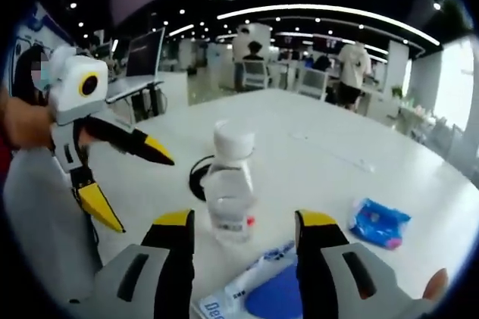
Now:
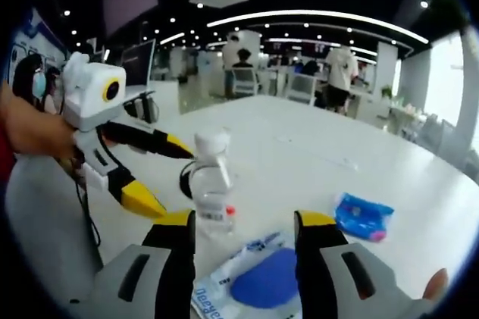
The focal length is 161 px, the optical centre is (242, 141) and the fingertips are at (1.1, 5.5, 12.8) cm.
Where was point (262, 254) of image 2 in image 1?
[280, 263]
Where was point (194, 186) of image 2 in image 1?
[208, 189]
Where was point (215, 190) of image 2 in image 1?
[231, 194]
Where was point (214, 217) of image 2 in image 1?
[232, 227]
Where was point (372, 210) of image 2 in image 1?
[390, 216]
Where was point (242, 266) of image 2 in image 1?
[258, 277]
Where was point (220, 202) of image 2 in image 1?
[237, 209]
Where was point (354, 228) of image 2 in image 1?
[372, 235]
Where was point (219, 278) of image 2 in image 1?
[233, 291]
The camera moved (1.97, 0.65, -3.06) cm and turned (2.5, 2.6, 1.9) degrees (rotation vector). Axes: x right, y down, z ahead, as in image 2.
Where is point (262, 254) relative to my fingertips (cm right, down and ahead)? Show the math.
Match in image 1: (280, 263)
Lens distortion: too large to triangulate
Estimated depth ≈ 19.1 cm
Right of the camera ≈ 2.9 cm
Down from the camera ≈ 16.4 cm
Offset = (right, down, depth) - fingertips = (2.9, 16.4, 19.1) - (1.1, 5.5, 12.8) = (1.8, 10.9, 6.3) cm
Would closing now pinch that exact spot? no
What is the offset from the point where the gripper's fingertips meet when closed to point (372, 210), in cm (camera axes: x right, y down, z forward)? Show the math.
Match in image 1: (390, 216)
Lens distortion: too large to triangulate
Estimated depth ≈ 21.5 cm
Right of the camera ≈ 25.2 cm
Down from the camera ≈ 13.4 cm
Offset = (right, down, depth) - fingertips = (25.2, 13.4, 21.5) - (1.1, 5.5, 12.8) = (24.1, 7.9, 8.7) cm
Would closing now pinch that exact spot? no
